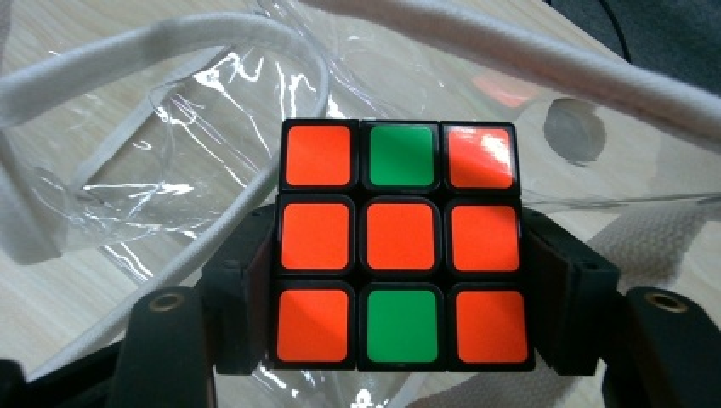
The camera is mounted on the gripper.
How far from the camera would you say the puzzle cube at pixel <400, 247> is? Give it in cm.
8.1
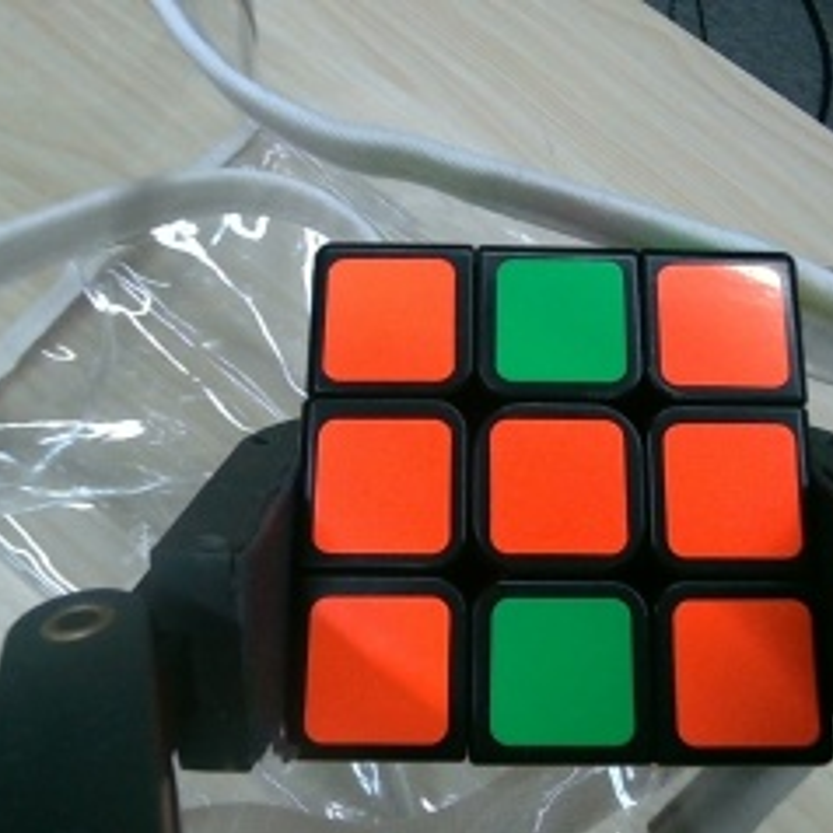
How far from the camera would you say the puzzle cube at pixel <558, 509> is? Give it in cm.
8.1
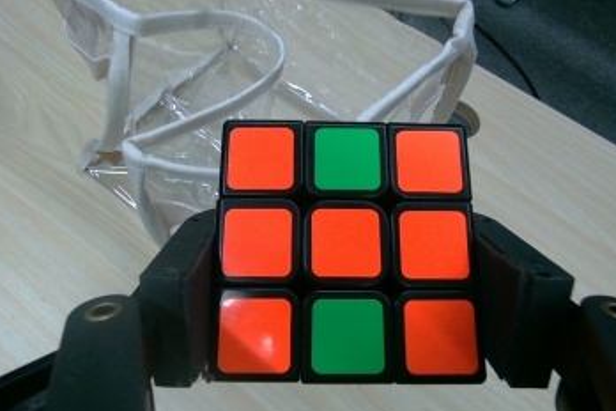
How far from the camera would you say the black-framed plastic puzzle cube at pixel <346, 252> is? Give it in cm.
8.1
